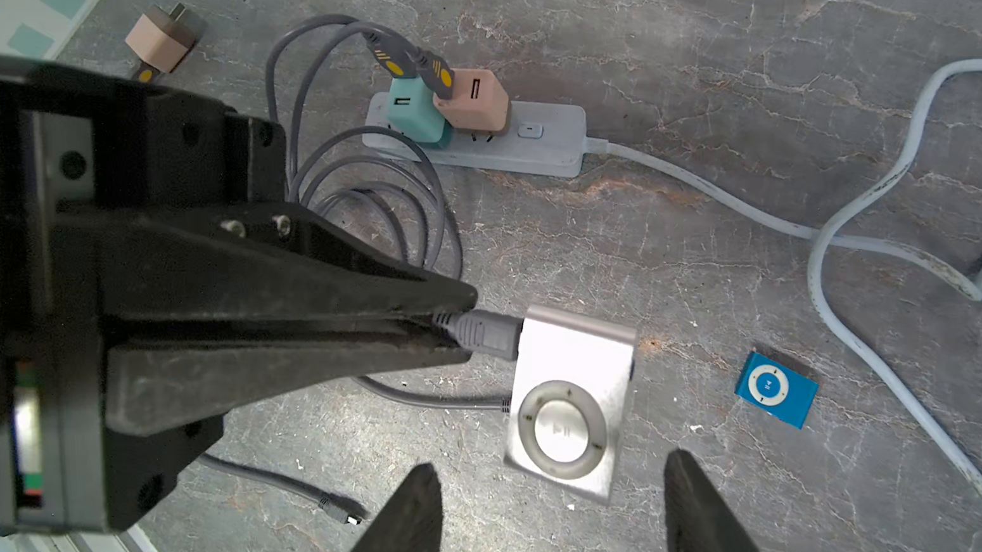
Looking across the image horizontally, which side of the gripper fingers is the teal charger near (415, 118) on? Return JSON.
Answer:
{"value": "left"}
Would the gripper come within 0.9 centimeters of the white power strip near (542, 142) if it went straight ahead? Return JSON.
Answer:
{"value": false}
Can you tell if the plug near (478, 104) is to the right of your hand? Return JSON.
Answer:
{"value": false}
Would 16 centimeters of travel straight ahead put the fingertips further forward than the teal charger near (415, 118)? Return JSON.
Answer:
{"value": false}
